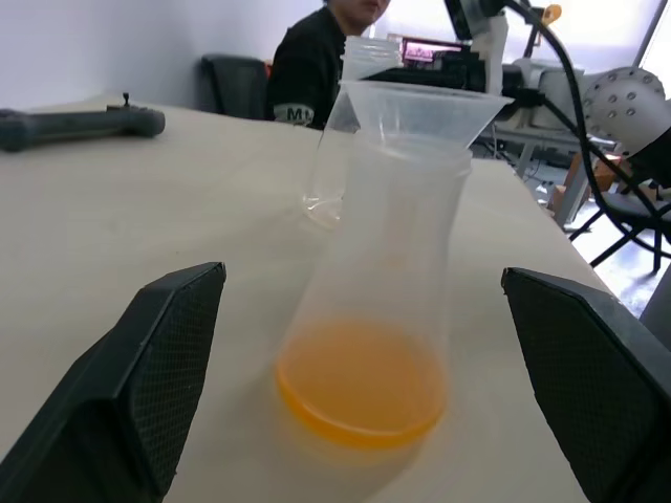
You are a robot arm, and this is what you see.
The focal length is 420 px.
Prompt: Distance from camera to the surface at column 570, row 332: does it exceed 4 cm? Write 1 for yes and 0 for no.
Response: 1

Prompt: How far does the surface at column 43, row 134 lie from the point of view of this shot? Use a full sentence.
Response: Measured from the camera, the surface at column 43, row 134 is 50.0 cm away.

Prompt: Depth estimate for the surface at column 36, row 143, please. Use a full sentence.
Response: The surface at column 36, row 143 has a depth from the camera of 50.9 cm.

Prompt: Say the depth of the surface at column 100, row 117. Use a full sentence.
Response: The z-distance from the camera to the surface at column 100, row 117 is 55.8 cm.

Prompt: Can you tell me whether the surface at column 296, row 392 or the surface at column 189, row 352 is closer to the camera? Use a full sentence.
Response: Between the surface at column 296, row 392 and the surface at column 189, row 352, the one closer to the camera is the surface at column 189, row 352.

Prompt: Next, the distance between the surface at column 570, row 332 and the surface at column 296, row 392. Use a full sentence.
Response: Going straight from the surface at column 570, row 332 to the surface at column 296, row 392 covers 15.8 cm.

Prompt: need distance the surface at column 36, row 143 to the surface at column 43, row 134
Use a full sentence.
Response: Measured in 3D, the distance from the surface at column 36, row 143 to the surface at column 43, row 134 is 1.9 cm.

